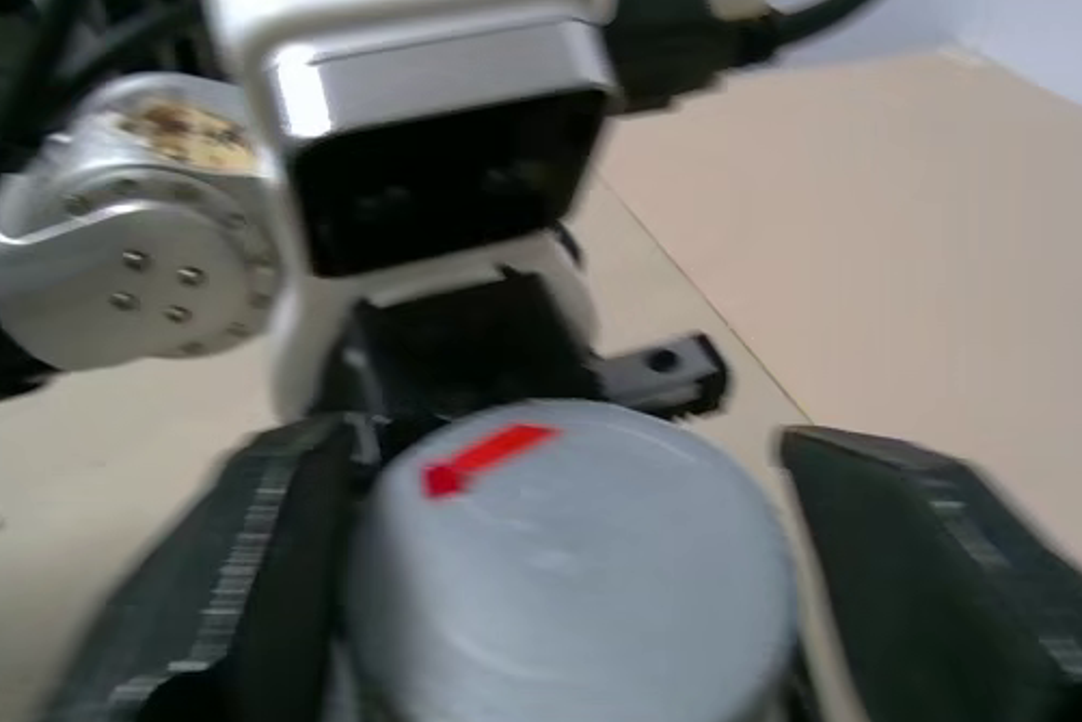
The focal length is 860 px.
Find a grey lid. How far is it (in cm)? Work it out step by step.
Pixel: (575, 621)
Edges: (348, 596), (793, 596)
Apparent size = 793 - 348 = 445 px
True size: about 4.7 cm
Distance = focal length * true size / apparent size = 860 * 4.7 / 445 = 9.1 cm
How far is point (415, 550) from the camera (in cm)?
9.2
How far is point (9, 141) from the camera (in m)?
0.161
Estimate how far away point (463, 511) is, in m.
0.095
